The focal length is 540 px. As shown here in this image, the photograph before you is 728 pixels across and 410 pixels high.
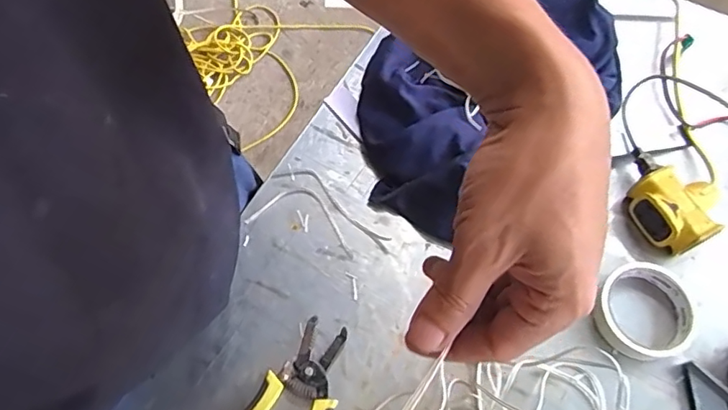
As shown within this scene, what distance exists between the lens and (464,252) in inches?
9.35

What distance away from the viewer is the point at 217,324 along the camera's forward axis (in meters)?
0.525

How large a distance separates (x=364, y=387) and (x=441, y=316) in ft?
0.945

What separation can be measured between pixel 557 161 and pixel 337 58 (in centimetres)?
152.2

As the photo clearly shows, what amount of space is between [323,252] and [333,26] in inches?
53.20

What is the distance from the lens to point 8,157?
216mm

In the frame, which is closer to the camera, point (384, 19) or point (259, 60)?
point (384, 19)

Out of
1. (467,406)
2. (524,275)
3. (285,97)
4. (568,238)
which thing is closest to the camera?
(568,238)

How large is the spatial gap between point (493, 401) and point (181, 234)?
316 millimetres

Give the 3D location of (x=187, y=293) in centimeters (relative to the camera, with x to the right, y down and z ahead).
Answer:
(-12.7, 6.4, 39.1)

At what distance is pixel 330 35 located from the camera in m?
1.743

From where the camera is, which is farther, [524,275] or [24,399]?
[24,399]

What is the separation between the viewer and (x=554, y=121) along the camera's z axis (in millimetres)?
215

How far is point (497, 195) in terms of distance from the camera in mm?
229

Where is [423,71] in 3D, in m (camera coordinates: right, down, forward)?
(0.069, -0.156, 0.635)

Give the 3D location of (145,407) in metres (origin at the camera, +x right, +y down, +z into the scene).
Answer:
(-0.199, 0.185, 0.497)

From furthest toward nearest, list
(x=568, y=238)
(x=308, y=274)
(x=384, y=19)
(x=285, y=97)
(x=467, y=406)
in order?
(x=285, y=97), (x=308, y=274), (x=467, y=406), (x=384, y=19), (x=568, y=238)

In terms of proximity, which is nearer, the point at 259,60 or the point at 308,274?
the point at 308,274

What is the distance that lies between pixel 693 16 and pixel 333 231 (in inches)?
22.43

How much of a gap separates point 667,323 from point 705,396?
2.89 inches

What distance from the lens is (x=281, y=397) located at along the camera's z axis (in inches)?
19.53

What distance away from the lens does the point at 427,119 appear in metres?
0.595

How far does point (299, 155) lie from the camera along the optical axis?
618 millimetres
